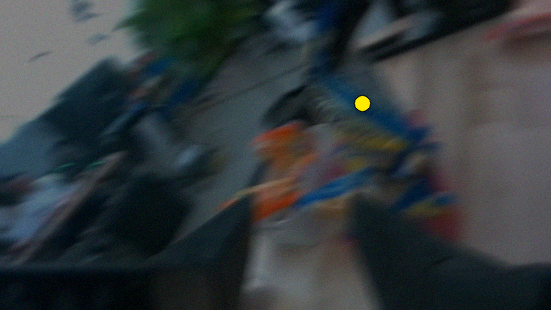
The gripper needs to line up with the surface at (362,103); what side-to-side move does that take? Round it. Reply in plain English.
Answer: With respect to the gripper tips, the lateral displacement of the surface at (362,103) is 5 centimeters right.
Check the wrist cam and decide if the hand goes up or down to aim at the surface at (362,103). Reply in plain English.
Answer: In the wrist camera frame, the gripper points at the surface at (362,103) by going up.
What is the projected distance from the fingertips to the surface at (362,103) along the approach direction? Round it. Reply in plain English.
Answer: Along where the gripper points, the separation between its tips and the surface at (362,103) is 11 centimeters.
